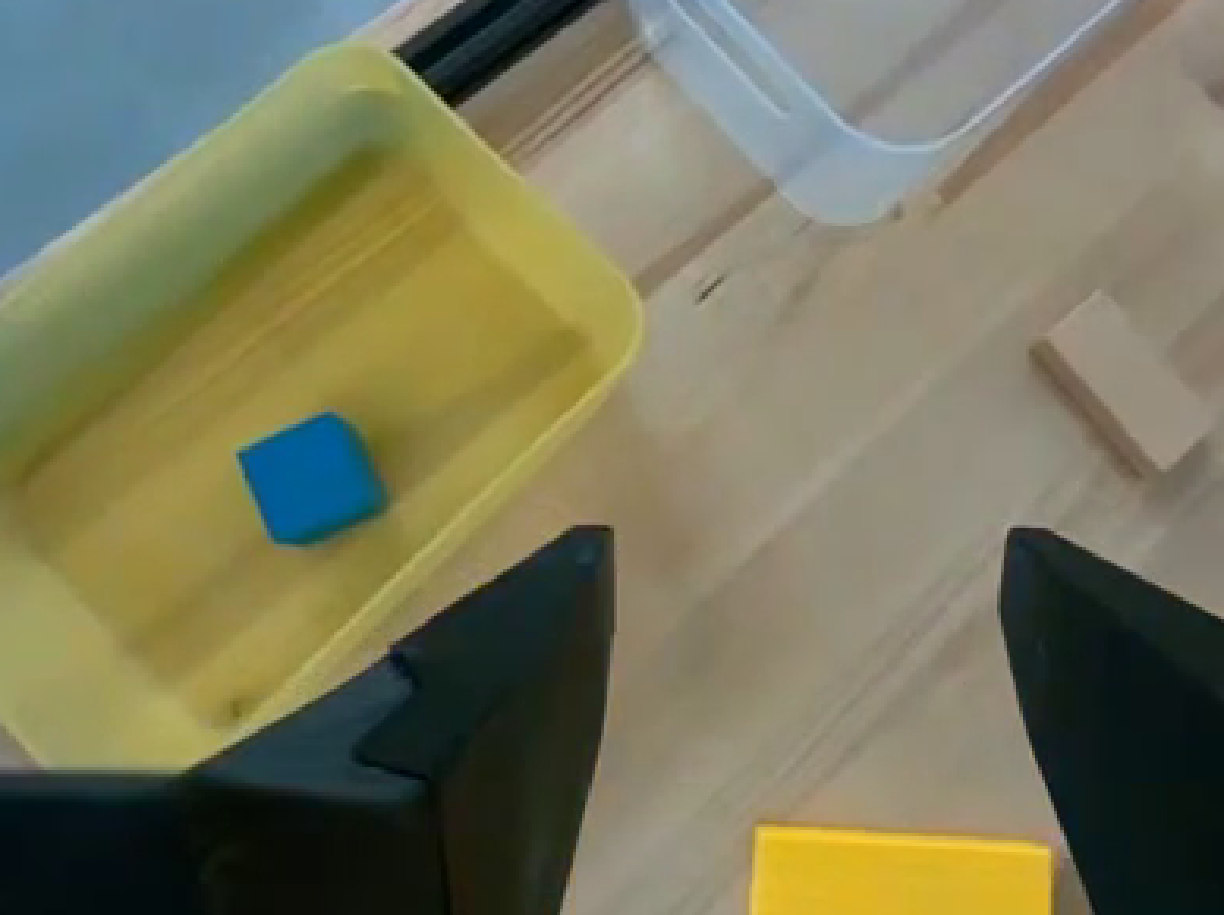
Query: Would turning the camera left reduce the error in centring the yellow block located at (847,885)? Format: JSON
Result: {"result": "no"}
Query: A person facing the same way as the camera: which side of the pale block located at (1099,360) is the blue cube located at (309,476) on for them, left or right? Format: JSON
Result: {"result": "left"}
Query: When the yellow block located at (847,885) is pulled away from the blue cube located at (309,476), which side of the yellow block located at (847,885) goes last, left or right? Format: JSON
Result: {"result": "left"}
